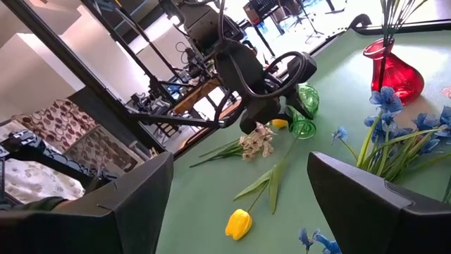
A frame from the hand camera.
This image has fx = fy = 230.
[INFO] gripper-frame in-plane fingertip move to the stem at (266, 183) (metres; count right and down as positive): 0.068, 0.197
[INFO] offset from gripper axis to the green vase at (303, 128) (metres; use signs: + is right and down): 0.147, 0.112
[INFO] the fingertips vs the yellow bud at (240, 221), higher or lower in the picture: higher
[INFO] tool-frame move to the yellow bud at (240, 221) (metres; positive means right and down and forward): 0.015, 0.215, 0.191
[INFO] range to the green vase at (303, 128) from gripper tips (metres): 0.381
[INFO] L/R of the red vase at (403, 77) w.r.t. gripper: right
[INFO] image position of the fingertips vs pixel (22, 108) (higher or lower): lower
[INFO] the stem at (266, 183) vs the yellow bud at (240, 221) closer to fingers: yellow bud
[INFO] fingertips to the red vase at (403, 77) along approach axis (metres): 0.255
